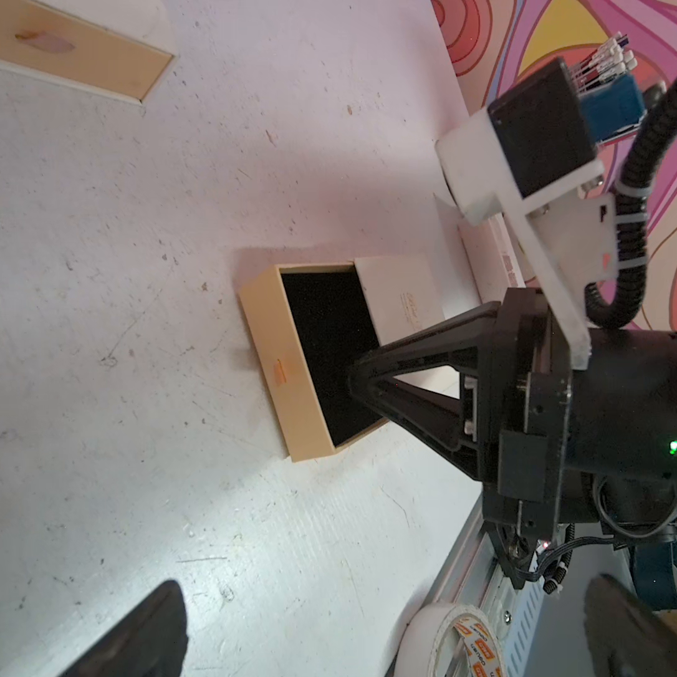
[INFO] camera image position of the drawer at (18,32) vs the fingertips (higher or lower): higher
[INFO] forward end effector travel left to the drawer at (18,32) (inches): 4.5
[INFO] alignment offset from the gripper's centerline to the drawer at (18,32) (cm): 12.4 to the left / 11.9 up
